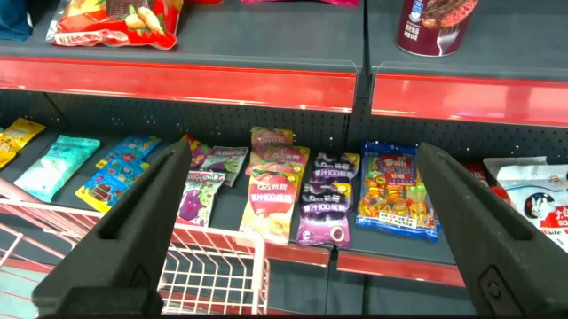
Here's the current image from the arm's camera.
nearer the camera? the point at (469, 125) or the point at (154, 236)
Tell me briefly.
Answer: The point at (154, 236) is in front.
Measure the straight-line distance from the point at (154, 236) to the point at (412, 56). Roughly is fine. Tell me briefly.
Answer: That's roughly 297 mm.
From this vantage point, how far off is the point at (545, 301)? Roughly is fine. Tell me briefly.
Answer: It's about 66 mm away.
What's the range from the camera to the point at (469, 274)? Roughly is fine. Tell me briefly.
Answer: 93 mm, roughly.
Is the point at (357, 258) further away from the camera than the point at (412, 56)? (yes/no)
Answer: yes
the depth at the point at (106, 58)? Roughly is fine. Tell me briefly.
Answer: The depth is 336 mm.
